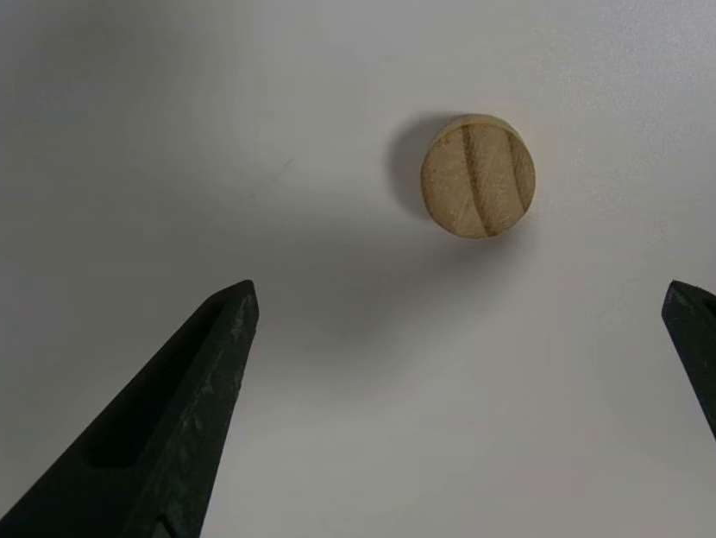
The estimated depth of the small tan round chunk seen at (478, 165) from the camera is 15.0 centimetres.
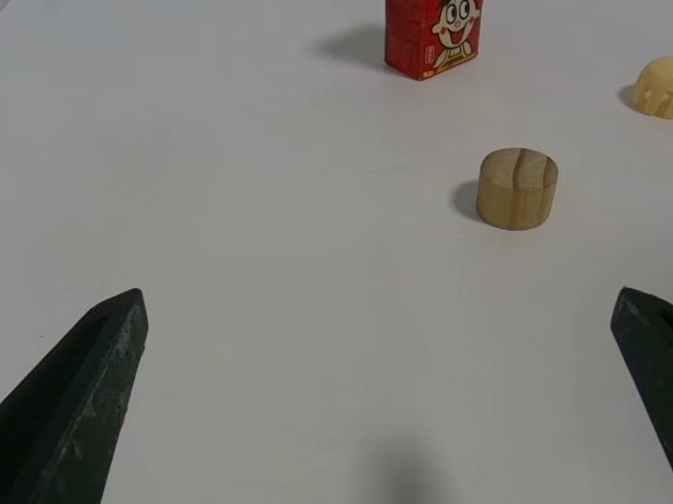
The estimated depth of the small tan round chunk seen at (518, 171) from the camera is 26.0 centimetres.
